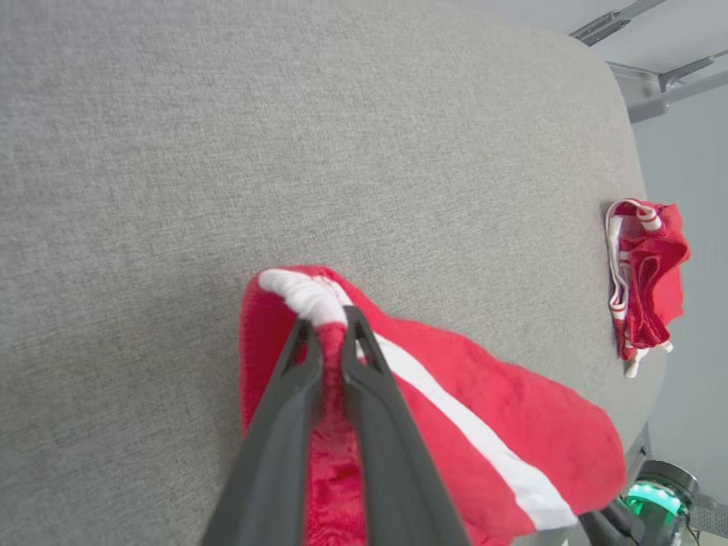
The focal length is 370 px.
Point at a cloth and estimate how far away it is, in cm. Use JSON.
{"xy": [648, 251], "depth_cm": 33.7}
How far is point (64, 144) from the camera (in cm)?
13.2
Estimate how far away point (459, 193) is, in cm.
24.8
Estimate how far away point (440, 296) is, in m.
0.226
